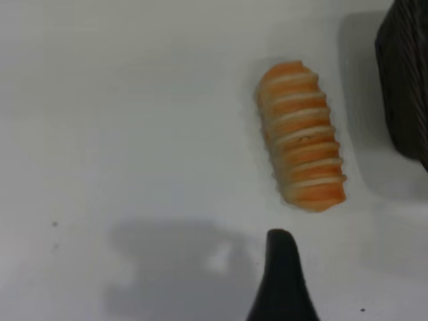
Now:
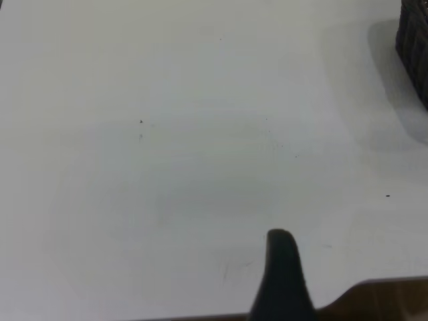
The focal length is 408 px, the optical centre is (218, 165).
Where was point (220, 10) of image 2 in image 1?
[152, 16]
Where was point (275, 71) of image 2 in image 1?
[233, 127]
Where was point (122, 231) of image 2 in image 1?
out of view
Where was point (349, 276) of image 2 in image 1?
out of view
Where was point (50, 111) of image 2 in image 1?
out of view
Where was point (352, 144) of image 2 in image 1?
[333, 248]
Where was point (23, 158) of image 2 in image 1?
out of view
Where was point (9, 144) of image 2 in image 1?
out of view
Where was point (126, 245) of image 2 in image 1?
out of view
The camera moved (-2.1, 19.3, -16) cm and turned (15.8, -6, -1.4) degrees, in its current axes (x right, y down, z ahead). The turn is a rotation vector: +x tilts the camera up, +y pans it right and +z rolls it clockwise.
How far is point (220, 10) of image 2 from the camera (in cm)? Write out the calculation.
Same point in image 1: (152, 16)
Lens distortion: small
With the camera's turn undone = (152, 16) rotated by (-15.8, 6, 1.4) degrees = (200, 135)
Parallax in y = 135 − 10 = 125 px
Pixels from centre = 135 − 165 = -30 px
Depth = (focal length × move down − pixels from centre × move ahead) / parallax = (408 × 19.3 − (-30) × (-16)) / 125 = (7874.4 − 480) / 125 = 7394.4 / 125 = 59.2 cm
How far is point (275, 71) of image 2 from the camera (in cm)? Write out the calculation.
Same point in image 1: (233, 127)
Lens distortion: small
With the camera's turn undone = (233, 127) rotated by (-15.8, 6, 1.4) degrees = (276, 242)
Parallax in y = 242 − 71 = 171 px
Pixels from centre = 242 − 165 = 77 px
Depth = (focal length × move down − pixels from centre × move ahead) / parallax = (408 × 19.3 − 77 × (-16)) / 171 = (7874.4 − (-1232)) / 171 = 9106.4 / 171 = 53.3 cm
